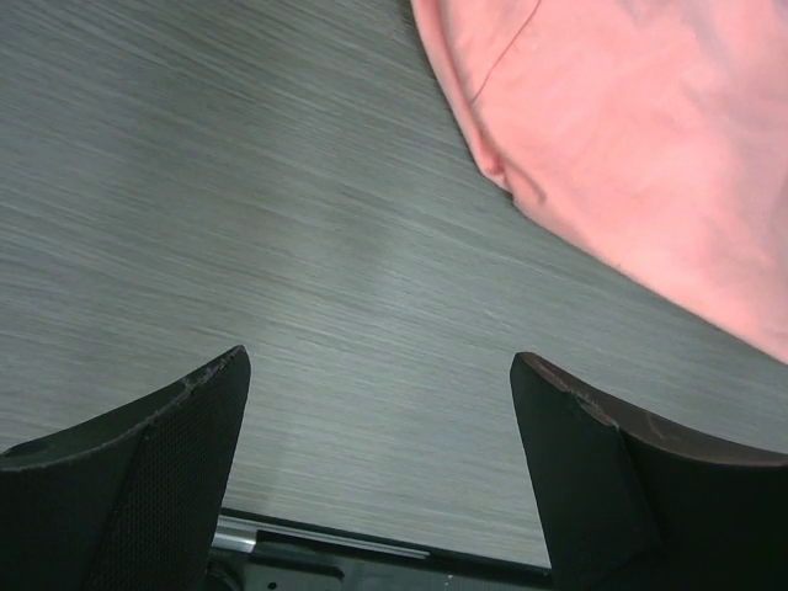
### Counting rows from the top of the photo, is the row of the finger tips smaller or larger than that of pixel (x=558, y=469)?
smaller

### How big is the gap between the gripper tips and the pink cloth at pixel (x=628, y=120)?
258mm

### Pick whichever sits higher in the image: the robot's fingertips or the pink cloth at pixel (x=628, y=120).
the pink cloth at pixel (x=628, y=120)

